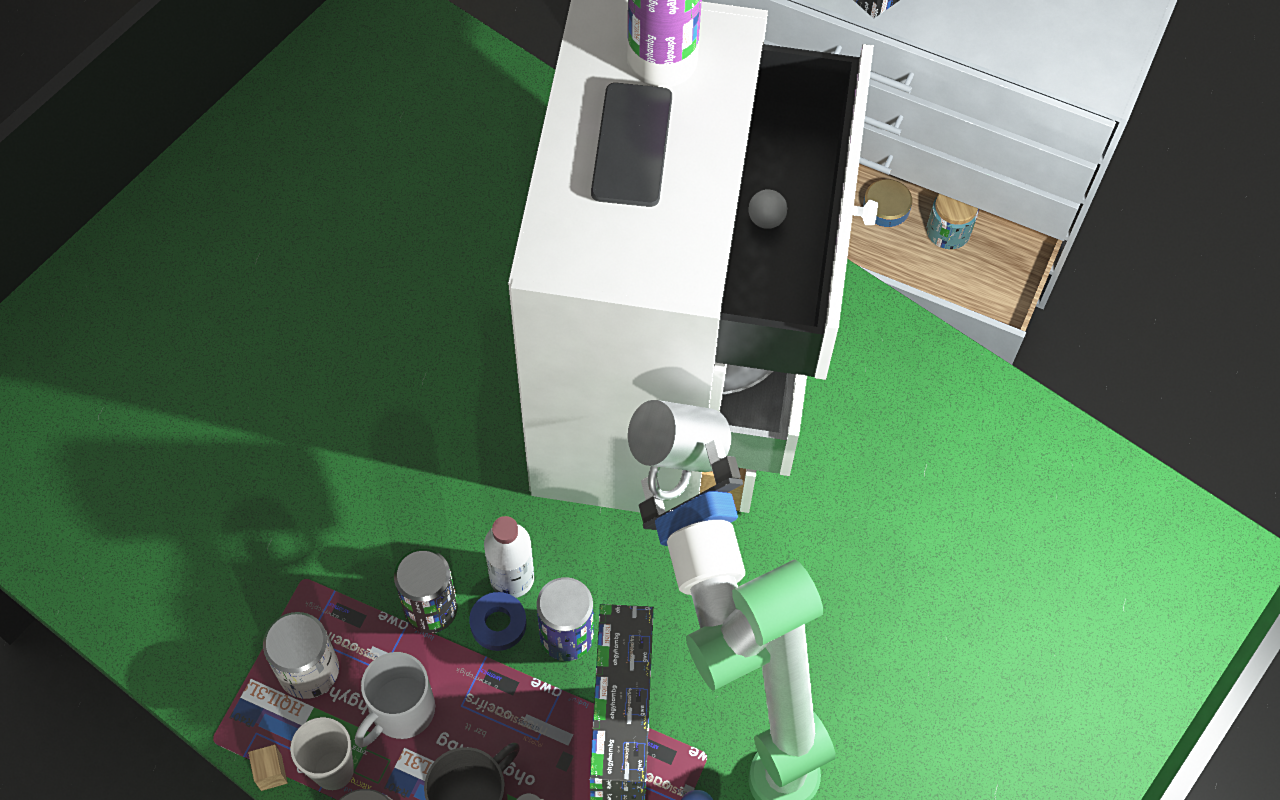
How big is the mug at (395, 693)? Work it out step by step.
Real span ~ 9.9 cm
Edge pixels: (395, 652), (395, 737)
Span in the image = 737 - 652 = 85 px
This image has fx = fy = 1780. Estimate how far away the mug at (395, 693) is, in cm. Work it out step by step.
Distance = focal length * real span / span in the image = 1780 * 9.9 / 85 = 207.3 cm
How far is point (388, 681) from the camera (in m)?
2.148
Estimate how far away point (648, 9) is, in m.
1.793
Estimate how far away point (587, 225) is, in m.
1.826
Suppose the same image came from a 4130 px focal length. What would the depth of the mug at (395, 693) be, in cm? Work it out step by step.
Distance = focal length * real span / span in the image = 4130 * 9.9 / 85 = 481.0 cm
